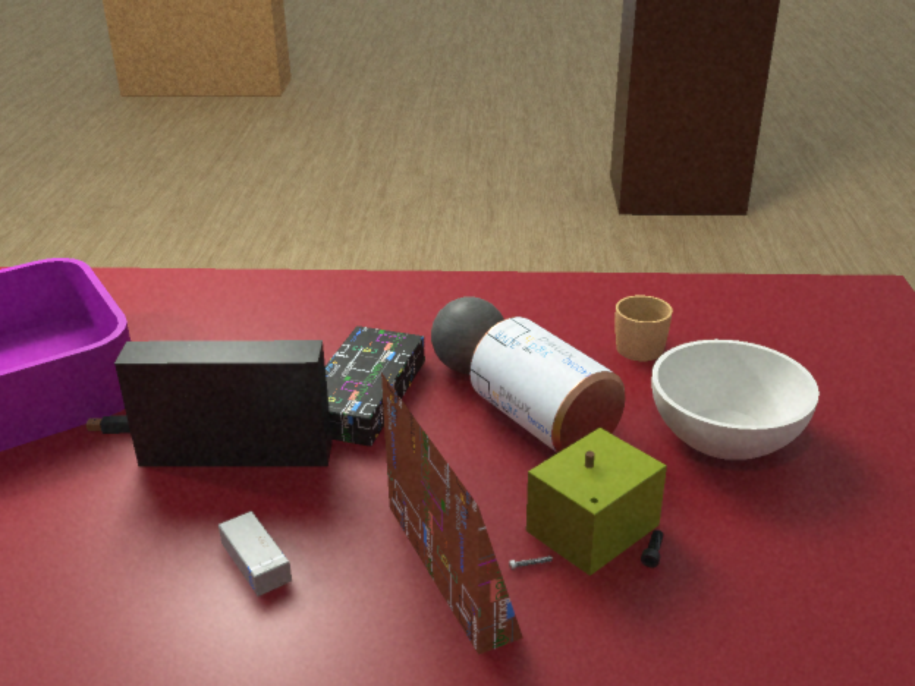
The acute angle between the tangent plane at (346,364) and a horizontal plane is 0 degrees.
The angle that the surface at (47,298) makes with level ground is 90 degrees.
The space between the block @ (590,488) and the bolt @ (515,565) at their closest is 0.009 meters.
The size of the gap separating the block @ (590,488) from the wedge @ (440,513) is 0.047 meters.
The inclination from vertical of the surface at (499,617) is 0 degrees.
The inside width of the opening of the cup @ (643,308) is 0.045 meters.
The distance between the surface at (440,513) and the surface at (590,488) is 0.108 meters.
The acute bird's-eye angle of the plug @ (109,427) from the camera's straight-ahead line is 90 degrees.
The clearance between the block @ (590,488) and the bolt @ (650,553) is 0.006 meters.
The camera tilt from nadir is 59 degrees.
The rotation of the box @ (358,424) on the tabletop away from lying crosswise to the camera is 73 degrees.
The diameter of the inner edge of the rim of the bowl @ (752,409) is 0.115 meters.
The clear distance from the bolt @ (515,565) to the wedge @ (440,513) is 0.019 meters.
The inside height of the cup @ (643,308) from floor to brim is 0.035 meters.
